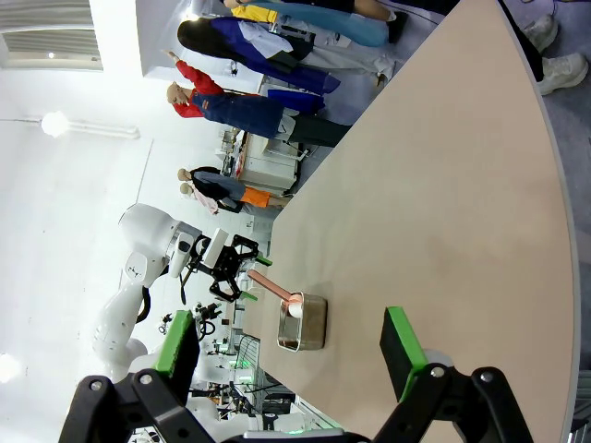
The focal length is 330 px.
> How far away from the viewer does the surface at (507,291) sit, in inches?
10.4 in
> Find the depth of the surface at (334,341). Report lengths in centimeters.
61.2 cm
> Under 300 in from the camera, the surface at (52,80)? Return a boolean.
true
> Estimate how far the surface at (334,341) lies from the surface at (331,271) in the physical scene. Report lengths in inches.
5.8 in
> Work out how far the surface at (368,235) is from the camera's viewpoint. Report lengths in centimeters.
55.8 cm
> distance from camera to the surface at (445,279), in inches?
14.0 in
